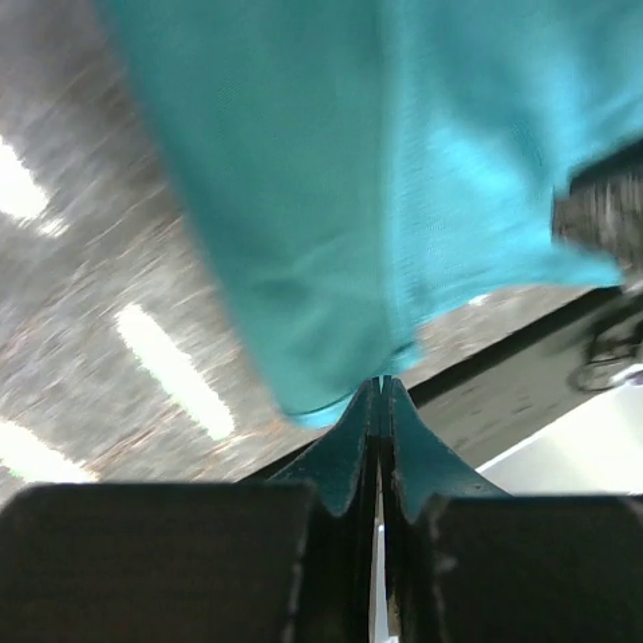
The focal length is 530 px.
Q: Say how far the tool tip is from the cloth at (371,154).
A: 7.3 centimeters.
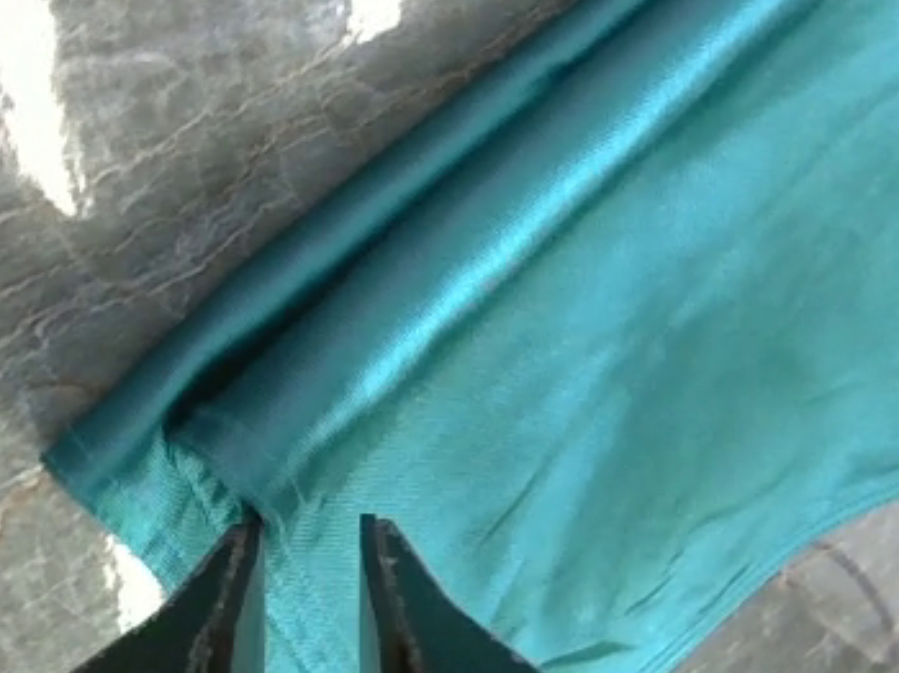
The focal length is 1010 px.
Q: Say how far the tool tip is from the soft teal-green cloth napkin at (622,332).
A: 11.8 centimeters.
